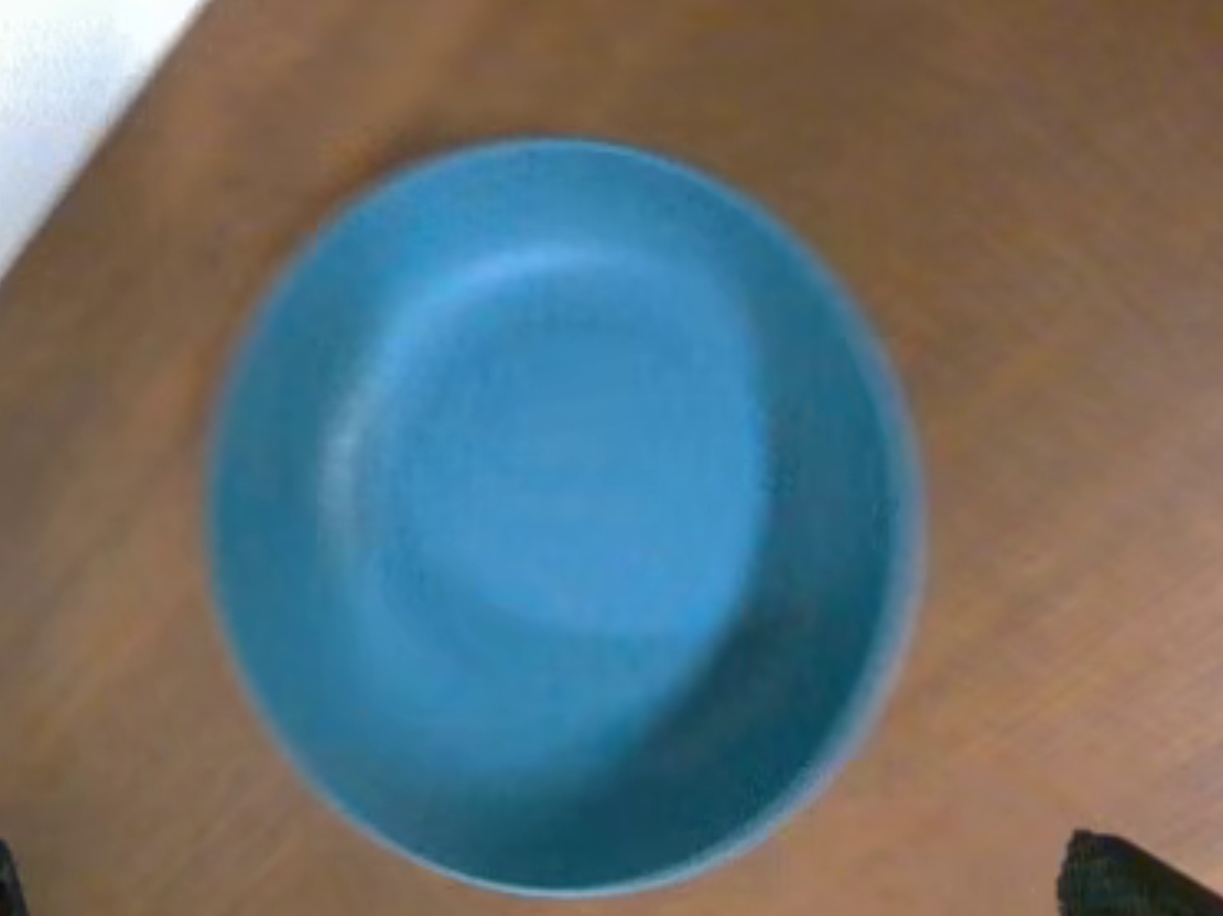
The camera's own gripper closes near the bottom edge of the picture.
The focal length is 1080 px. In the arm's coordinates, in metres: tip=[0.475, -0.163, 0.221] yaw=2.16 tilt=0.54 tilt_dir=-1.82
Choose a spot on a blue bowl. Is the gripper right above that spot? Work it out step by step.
Blue bowl: pixel (570, 524)
Where the gripper would land: (815, 609)
Error right in the picture ≈ -0.074 m
Error up in the picture ≈ 0.022 m
Picture right, in the arm's axes = (cos(yaw), sin(yaw)) = (cos(2.16), sin(2.16)) = (-0.556, 0.831)
Picture up, in the arm's axes = (-sin(yaw), cos(yaw)) = (-0.831, -0.556)
Move = error right · picture right + error up · picture up = -0.074 · (-0.556, 0.831) + 0.022 · (-0.831, -0.556) = (0.023, -0.074) m
New position = tip + move = (0.475, -0.163) + (0.023, -0.074) = (0.498, -0.237) m
Distance to move = √(0.023² + (-0.074)²) = 0.077 m
Lined up (within 0.02 m)? 0.077 ≥ 0.02, so no
